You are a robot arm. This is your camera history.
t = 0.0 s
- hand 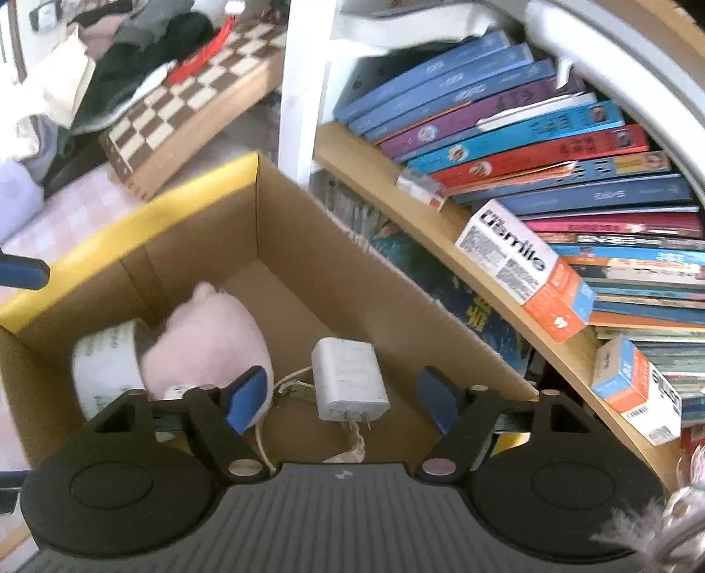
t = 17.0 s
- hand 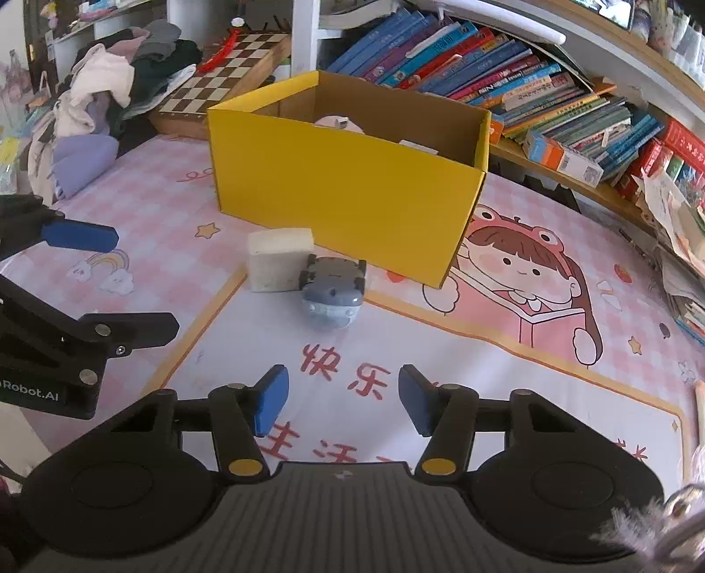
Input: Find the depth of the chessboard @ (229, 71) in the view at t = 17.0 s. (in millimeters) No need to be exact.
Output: 452
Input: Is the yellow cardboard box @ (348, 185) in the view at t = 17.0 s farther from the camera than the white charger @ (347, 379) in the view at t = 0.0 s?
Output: yes
